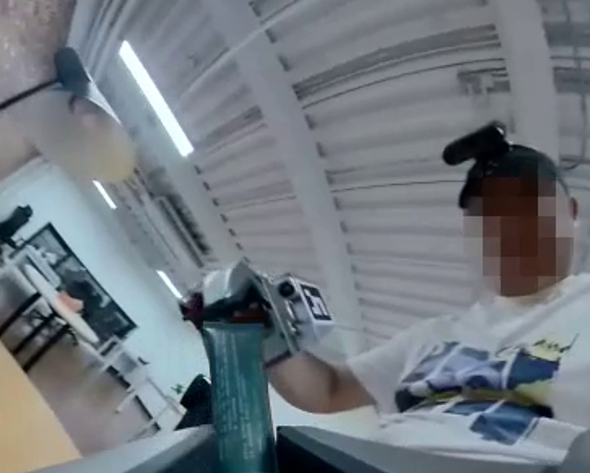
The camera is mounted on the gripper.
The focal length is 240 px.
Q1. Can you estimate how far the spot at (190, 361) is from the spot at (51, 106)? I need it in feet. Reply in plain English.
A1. The estimated distance from the spot at (190, 361) to the spot at (51, 106) is 19.1 feet.

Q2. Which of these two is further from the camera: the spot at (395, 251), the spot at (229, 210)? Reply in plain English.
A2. For the spot at (395, 251) versus the spot at (229, 210), the deeper object is the spot at (229, 210).

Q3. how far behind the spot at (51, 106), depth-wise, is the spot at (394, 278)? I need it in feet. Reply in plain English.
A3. The depth gap between the spot at (51, 106) and the farther spot at (394, 278) is 8.5 feet.

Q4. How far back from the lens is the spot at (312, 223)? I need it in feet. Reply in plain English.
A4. From the viewpoint of this photo, the spot at (312, 223) is 8.5 feet away.

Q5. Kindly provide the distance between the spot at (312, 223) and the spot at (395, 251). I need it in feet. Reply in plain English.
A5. Taking depth into account, the spot at (312, 223) and the spot at (395, 251) are 3.0 feet apart.

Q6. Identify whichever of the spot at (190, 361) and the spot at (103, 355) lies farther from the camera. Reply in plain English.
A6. Of the two, the spot at (190, 361) and the spot at (103, 355), the farther is the spot at (190, 361).

